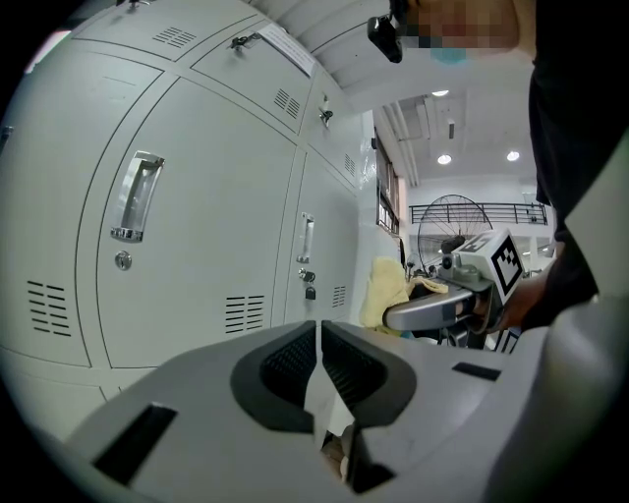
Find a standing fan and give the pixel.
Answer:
(454, 231)

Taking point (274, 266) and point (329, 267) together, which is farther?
point (329, 267)

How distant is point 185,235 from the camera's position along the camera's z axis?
6.02 inches

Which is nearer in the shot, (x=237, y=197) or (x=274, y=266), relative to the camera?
(x=237, y=197)

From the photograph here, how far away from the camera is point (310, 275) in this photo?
11.86 inches

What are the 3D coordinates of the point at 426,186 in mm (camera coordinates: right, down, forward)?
(3952, -2357, 4429)

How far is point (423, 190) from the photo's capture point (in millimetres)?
4506

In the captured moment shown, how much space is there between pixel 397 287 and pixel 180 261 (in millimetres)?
264

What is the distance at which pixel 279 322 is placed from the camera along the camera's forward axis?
0.272 meters

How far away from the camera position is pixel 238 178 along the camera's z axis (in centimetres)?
20.3

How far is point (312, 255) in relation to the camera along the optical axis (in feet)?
1.125

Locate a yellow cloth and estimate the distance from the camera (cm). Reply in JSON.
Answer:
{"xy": [385, 291], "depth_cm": 15.1}

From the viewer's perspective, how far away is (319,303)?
0.368m

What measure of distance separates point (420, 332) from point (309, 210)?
310mm

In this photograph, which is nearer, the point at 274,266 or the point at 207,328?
the point at 207,328

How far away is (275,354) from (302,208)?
287 millimetres

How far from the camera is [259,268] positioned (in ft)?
0.790

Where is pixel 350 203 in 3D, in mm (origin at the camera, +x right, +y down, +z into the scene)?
(113, -160, 484)

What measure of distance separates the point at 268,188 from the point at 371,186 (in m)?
0.771
